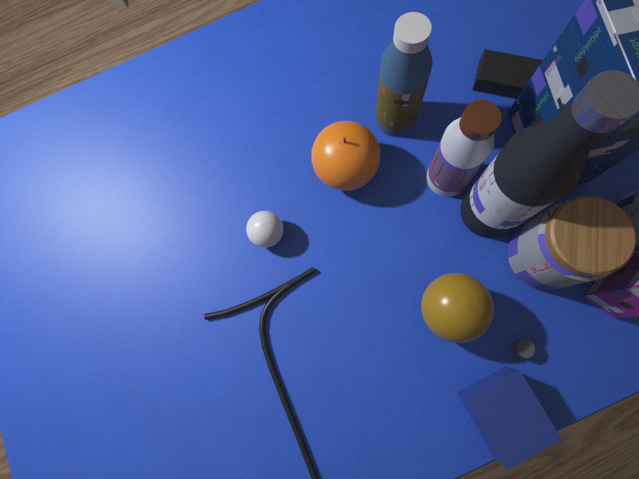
Q: Pixel x=569, y=93 from the block at pixel x=509, y=417, distance?
A: 28.9 cm.
Q: The jar at pixel x=572, y=243 from the cap at pixel x=523, y=348, distance?
A: 12.3 cm.
Q: Pixel x=612, y=156 from the bottle at pixel x=463, y=148, distance?
A: 14.1 cm.
Q: Pixel x=509, y=223 from pixel x=115, y=172, distance?
A: 44.4 cm.
Q: Pixel x=239, y=41 from pixel x=79, y=118, distance?
A: 22.3 cm.
Q: Which is closer: the jar at pixel x=572, y=243, the cap at pixel x=523, y=348?
A: The jar.
